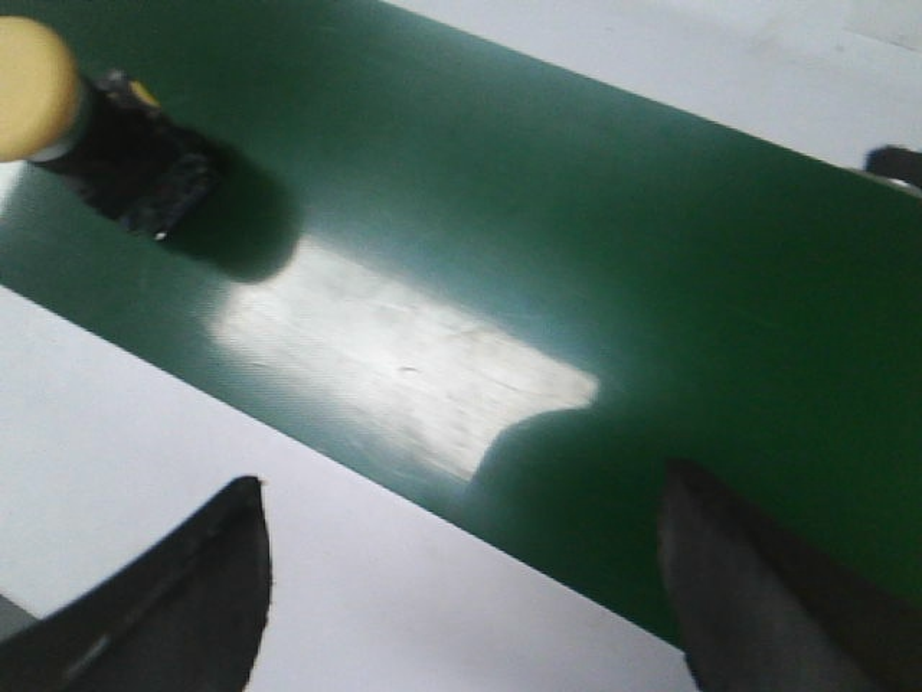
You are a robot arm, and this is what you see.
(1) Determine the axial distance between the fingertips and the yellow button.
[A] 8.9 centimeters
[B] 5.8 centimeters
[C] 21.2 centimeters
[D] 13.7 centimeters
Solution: B
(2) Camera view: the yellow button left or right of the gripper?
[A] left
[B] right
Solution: A
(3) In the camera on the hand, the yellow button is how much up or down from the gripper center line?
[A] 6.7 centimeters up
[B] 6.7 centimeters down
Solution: A
